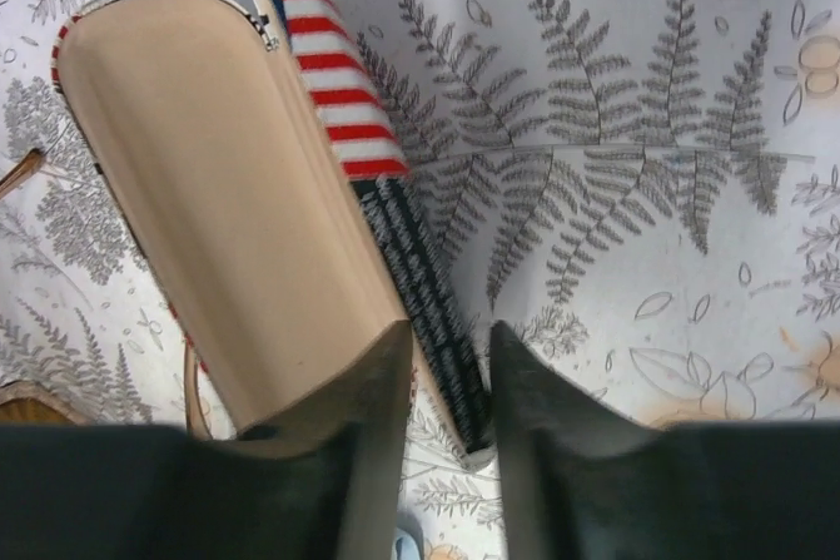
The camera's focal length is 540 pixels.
With respect to the gripper, is the cloth at (684,133) located on the left or on the right? Tell me briefly.
Easy: right.
How far forward along the gripper's axis does the cloth at (684,133) sit relative to the gripper's fingertips in inches? Tell me briefly.
1.5 inches more.
